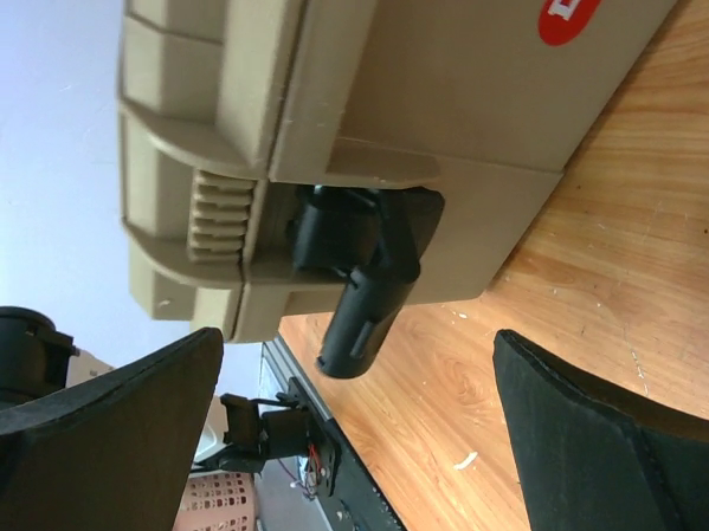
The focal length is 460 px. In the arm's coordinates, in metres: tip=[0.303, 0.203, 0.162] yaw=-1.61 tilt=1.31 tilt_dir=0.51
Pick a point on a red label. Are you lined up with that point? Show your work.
Red label: at (564, 18)
Going straight down, the gripper lands at: (372, 341)
Error right in the picture ≈ 0.021 m
Error up in the picture ≈ 0.125 m
Picture right, in the arm's axes = (cos(yaw), sin(yaw)) = (cos(-1.61), sin(-1.61)) = (-0.039, -0.999)
Picture up, in the arm's axes = (-sin(yaw), cos(yaw)) = (0.999, -0.039)
Move = error right × picture right + error up × picture up = 0.021 × (-0.039, -0.999) + 0.125 × (0.999, -0.039) = (0.124, -0.026) m
Target = tip + move = (0.303, 0.203) + (0.124, -0.026) = (0.427, 0.177) m
Length of the move = √(0.124² + (-0.026)²) = 0.127 m
Lined up (within 0.02 m)? 0.127 ≥ 0.02, so no
